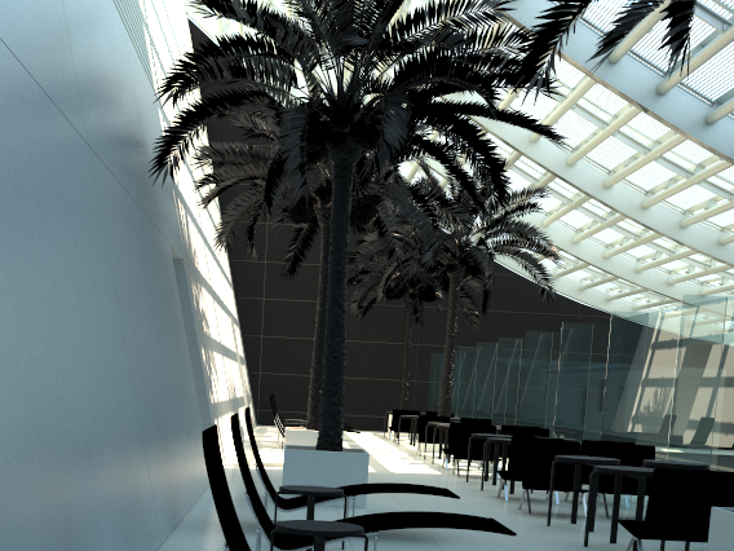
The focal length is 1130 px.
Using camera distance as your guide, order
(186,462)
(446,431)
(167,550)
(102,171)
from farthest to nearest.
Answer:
(446,431)
(186,462)
(102,171)
(167,550)

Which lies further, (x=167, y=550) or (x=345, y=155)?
(x=345, y=155)

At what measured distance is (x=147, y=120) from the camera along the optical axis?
51.3 ft

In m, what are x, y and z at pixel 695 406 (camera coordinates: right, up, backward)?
(3.79, -1.53, -13.34)

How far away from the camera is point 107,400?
7.79m

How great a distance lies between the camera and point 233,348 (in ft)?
97.8

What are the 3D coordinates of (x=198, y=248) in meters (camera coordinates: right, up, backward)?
(-3.23, 0.50, -21.99)

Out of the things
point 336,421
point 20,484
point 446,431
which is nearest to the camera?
point 20,484

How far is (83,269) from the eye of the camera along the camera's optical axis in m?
7.85

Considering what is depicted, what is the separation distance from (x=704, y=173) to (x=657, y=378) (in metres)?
8.13

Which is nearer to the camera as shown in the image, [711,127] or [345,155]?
[345,155]

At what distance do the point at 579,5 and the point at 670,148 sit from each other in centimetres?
1391

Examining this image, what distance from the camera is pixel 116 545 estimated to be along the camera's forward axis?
7.00 m

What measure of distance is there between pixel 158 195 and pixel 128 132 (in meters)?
2.41

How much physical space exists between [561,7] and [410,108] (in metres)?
3.52

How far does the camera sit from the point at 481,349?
27.5 metres

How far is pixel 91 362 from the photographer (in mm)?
7407

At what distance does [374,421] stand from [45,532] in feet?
109

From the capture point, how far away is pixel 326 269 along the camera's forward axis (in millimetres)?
19612

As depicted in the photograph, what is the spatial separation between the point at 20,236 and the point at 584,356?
14.2 m

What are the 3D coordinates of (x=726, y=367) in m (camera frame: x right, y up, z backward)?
(4.06, -1.07, -13.20)

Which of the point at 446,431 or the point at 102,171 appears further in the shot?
the point at 446,431

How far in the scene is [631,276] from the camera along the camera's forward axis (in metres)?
32.5
